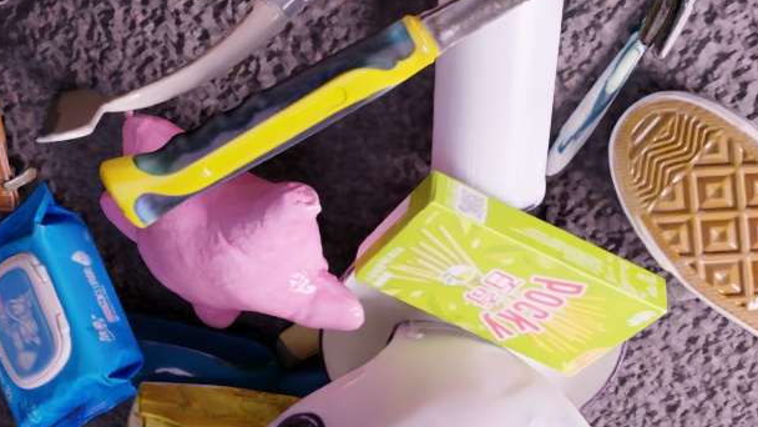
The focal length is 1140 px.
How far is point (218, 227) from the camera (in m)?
0.653
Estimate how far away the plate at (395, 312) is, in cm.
73.4
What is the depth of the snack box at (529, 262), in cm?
65.5
